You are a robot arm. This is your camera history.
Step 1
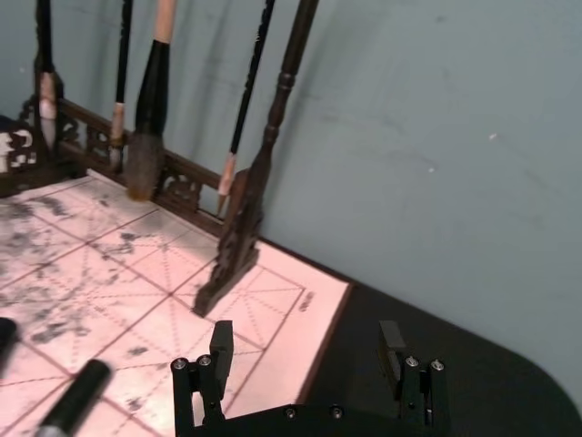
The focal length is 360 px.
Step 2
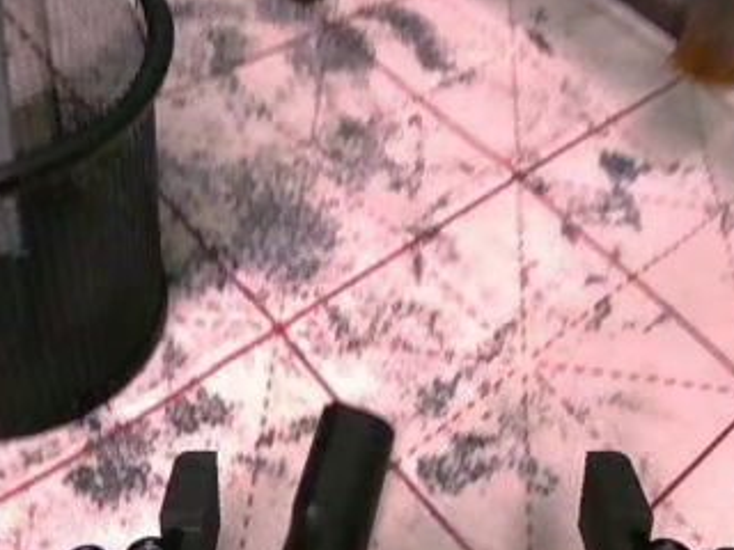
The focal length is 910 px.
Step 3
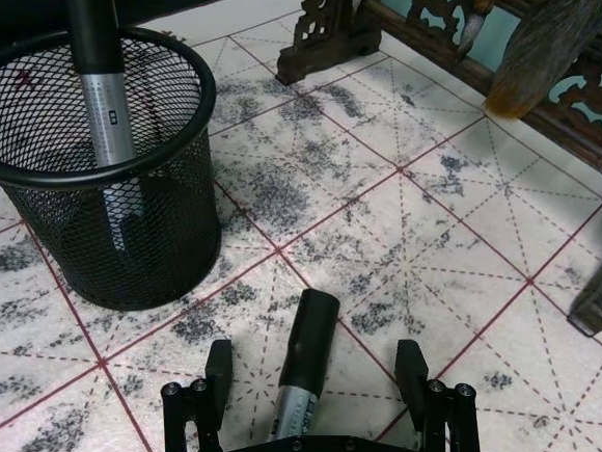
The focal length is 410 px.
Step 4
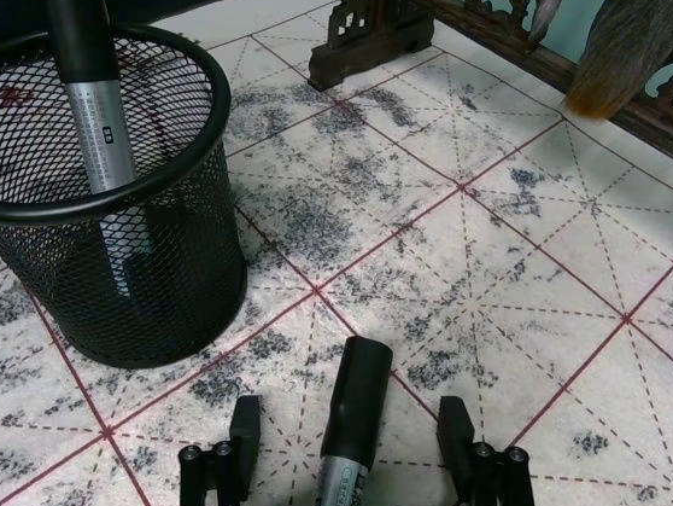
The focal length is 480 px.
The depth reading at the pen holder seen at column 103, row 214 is 0.116 meters.
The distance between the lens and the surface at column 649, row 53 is 0.173 meters.
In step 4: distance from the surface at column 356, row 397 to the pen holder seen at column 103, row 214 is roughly 0.103 meters
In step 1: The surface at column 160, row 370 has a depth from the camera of 0.255 meters.
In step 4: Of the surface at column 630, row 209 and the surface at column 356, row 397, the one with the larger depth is the surface at column 630, row 209.
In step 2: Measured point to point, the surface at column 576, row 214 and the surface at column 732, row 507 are 0.099 meters apart.
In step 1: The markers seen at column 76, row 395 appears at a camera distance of 0.212 meters.
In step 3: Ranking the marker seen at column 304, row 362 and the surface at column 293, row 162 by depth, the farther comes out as the surface at column 293, row 162.
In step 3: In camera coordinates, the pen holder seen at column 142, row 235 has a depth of 0.157 meters.
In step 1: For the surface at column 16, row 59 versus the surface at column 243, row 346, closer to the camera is the surface at column 243, row 346.
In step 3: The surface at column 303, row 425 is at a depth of 0.161 meters.
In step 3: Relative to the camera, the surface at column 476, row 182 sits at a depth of 0.264 meters.
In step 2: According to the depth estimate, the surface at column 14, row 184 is 0.156 meters from the camera.
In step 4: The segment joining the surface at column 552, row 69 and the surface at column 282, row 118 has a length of 0.145 meters.
